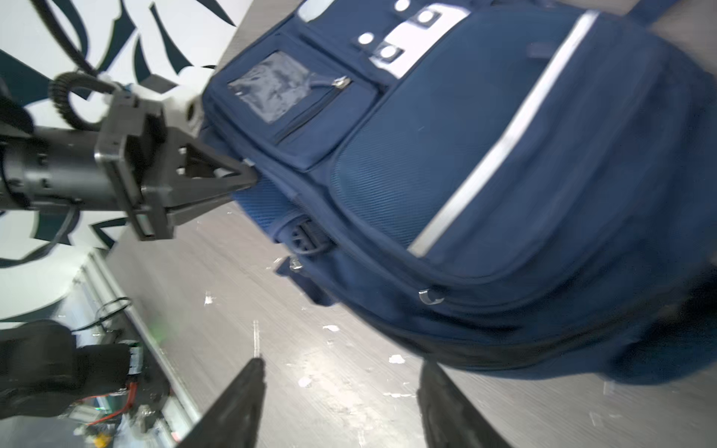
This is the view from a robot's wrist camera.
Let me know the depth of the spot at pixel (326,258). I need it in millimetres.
around 201 mm
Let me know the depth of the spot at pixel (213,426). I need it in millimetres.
around 60 mm
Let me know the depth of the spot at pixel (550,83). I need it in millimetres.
around 162 mm
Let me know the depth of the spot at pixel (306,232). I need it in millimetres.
around 211 mm
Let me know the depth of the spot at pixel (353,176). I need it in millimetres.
around 188 mm
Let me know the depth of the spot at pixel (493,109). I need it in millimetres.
around 177 mm
